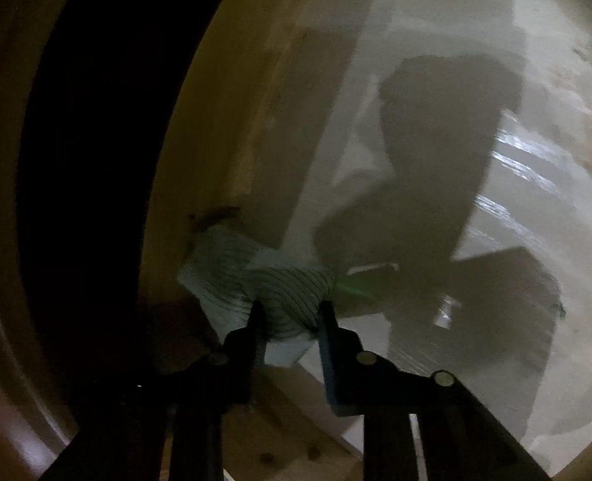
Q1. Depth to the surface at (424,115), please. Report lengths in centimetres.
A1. 7.5 centimetres.

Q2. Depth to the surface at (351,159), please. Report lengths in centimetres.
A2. 9.5 centimetres.

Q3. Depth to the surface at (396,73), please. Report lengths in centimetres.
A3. 8.0 centimetres.

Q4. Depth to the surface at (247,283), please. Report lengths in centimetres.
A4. 12.1 centimetres.

